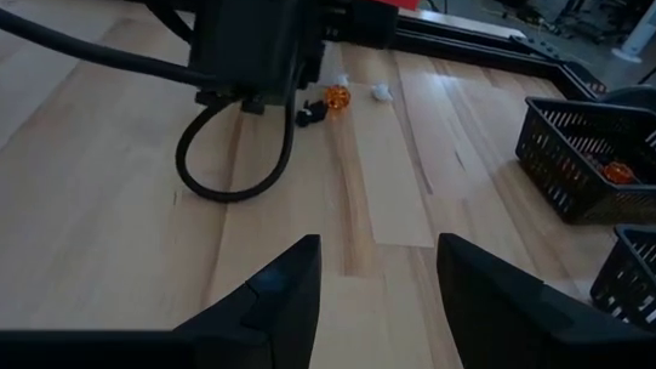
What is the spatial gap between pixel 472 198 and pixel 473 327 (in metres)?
0.23

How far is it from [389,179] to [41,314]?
0.724 feet

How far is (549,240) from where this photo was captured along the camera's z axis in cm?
28.3

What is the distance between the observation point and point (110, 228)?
0.714 ft

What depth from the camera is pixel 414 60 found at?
18.71 inches

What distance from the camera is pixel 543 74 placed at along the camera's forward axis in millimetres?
510

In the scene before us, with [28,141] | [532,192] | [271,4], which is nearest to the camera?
[271,4]

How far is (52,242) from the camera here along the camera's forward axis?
8.08 inches

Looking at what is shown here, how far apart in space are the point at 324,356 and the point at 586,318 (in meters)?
0.15

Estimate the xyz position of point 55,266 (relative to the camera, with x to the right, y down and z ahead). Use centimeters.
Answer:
(-13.4, 4.0, 19.6)

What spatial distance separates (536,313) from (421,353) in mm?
154

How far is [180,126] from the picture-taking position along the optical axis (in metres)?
0.29

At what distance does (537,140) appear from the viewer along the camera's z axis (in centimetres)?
31.8

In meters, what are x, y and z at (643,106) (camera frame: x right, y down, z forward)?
(0.359, -0.089, 0.427)

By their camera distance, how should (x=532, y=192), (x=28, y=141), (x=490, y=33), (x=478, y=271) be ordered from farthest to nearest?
(x=490, y=33), (x=532, y=192), (x=28, y=141), (x=478, y=271)

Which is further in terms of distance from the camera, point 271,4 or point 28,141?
point 28,141

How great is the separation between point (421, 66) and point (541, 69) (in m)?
0.18

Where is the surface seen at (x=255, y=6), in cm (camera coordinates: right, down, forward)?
(-3.5, -8.7, 19.2)

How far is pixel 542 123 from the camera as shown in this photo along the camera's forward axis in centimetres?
30.9

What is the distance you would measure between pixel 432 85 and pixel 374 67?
0.223ft

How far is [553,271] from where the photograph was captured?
0.856 ft

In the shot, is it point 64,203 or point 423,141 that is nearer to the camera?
point 64,203

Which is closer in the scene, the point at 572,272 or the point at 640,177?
the point at 572,272
